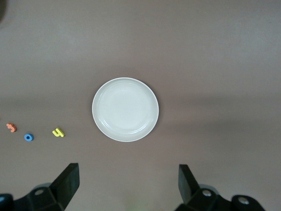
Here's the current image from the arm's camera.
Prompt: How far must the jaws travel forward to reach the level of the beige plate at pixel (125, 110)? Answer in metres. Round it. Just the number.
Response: 0.37

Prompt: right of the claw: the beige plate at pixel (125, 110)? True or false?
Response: false

